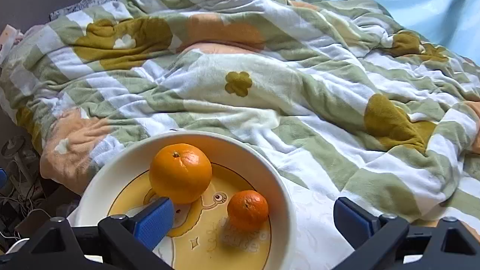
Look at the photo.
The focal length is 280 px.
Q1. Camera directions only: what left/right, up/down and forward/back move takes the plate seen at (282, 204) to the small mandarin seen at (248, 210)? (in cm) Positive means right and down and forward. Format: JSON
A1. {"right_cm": -2.9, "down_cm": 0.3, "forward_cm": -0.5}

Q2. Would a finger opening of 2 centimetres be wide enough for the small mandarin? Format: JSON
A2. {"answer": false}

